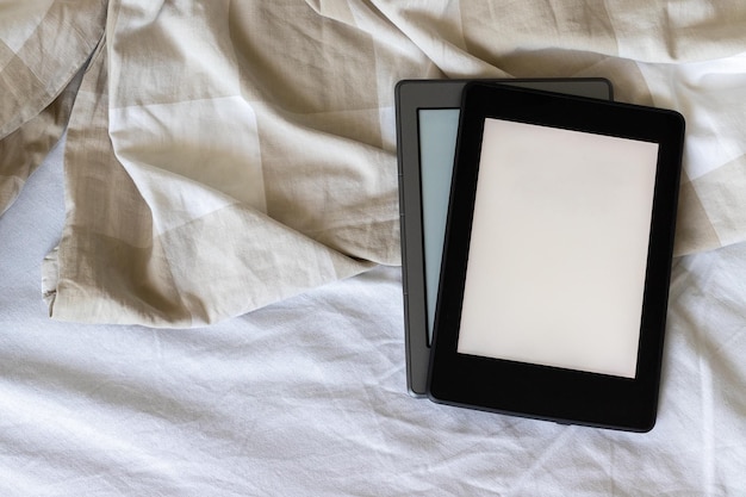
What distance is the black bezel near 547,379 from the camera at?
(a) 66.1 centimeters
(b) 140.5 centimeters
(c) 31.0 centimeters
(a) 66.1 centimeters
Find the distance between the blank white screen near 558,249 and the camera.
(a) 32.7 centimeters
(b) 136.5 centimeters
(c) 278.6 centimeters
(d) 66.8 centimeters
(d) 66.8 centimeters
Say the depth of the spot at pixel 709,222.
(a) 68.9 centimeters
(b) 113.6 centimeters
(a) 68.9 centimeters
